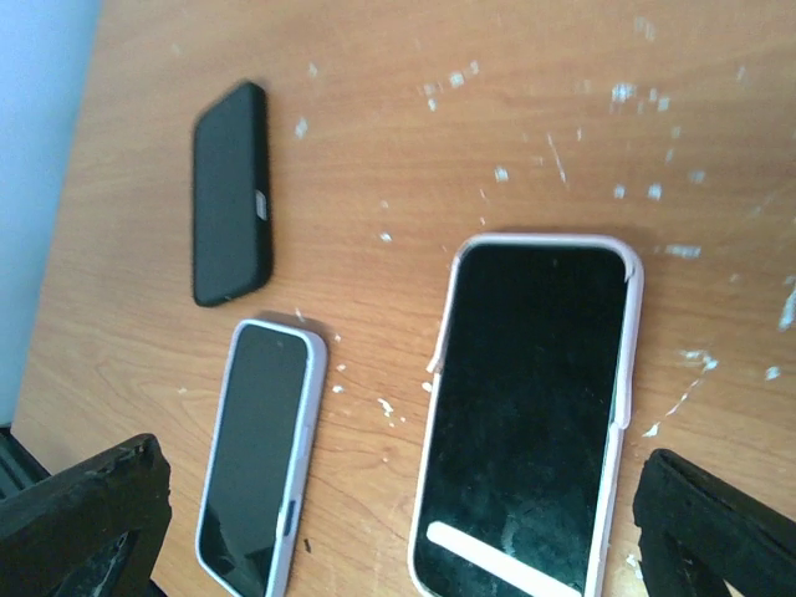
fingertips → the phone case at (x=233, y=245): 252 mm.
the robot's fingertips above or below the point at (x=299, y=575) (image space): Above.
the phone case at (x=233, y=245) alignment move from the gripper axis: Left 111 mm and down 44 mm.
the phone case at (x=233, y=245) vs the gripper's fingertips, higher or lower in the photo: Higher.
